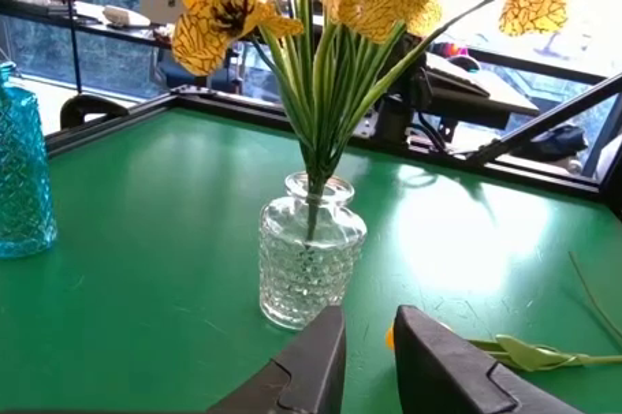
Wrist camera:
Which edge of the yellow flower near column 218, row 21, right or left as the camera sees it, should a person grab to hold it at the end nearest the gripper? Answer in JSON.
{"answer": "right"}

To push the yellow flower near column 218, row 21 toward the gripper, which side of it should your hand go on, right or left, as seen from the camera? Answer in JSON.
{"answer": "left"}

